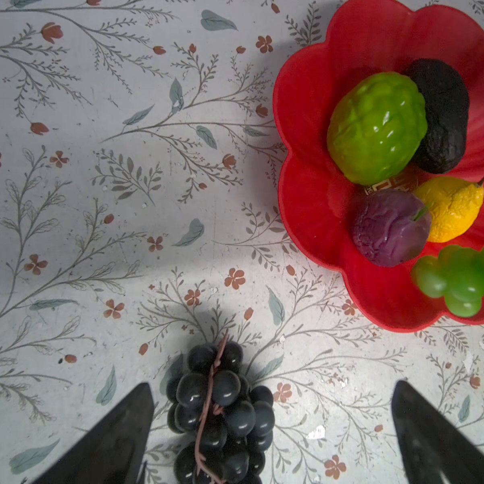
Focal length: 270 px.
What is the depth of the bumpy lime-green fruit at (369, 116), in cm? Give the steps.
True size ≈ 6.5 cm
Endpoints: (348, 93), (408, 161)
Size in the image = √((408 - 348)² + (161 - 93)²) = 91 px
Distance from the camera = focal length × true size / size in the image = 270 × 6.5 / 91 = 19.3 cm
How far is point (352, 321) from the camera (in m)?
0.241
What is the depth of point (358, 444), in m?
0.233
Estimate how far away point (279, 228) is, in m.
0.236
